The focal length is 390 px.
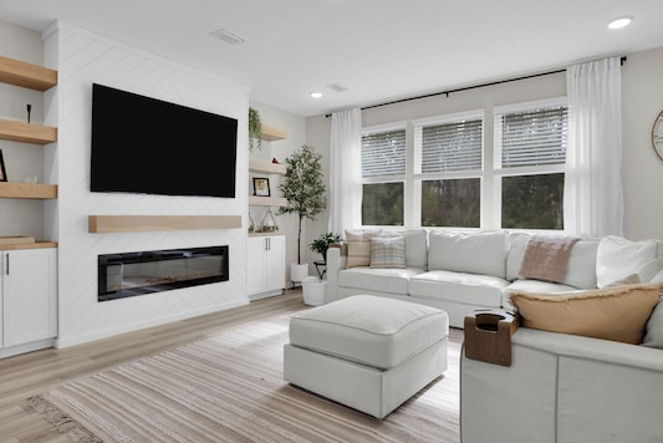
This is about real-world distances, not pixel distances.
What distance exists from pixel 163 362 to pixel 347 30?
308 cm

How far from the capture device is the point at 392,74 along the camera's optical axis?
4474mm

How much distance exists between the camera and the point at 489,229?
4.79 metres

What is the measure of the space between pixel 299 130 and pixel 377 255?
8.81ft

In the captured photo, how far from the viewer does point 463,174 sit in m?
5.00

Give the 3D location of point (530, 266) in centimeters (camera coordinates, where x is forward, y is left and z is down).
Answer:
(387, -188, 43)

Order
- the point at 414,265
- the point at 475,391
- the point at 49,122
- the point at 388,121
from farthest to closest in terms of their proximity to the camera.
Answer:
1. the point at 388,121
2. the point at 414,265
3. the point at 49,122
4. the point at 475,391

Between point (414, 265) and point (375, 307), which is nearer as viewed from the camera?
point (375, 307)

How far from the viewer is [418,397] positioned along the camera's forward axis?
2.45m

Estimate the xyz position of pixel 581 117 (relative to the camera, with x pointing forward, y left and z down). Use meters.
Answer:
(4.16, -2.53, -1.06)

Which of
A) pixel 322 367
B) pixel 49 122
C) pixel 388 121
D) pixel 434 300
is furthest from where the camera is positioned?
pixel 388 121

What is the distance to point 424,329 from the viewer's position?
8.07 ft

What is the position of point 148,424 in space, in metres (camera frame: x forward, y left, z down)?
(2.04, 0.97, 1.08)

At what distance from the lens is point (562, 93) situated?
4.36 m

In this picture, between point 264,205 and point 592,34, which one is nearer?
point 592,34

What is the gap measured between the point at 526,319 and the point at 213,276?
12.1 feet

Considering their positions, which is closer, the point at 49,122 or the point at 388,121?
the point at 49,122

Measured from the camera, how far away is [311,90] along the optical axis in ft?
16.4

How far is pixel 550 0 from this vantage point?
295cm

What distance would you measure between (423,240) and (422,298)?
2.87ft

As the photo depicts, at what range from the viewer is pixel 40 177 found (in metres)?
3.30

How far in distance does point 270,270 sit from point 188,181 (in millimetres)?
1696

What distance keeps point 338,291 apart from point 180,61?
3072 mm
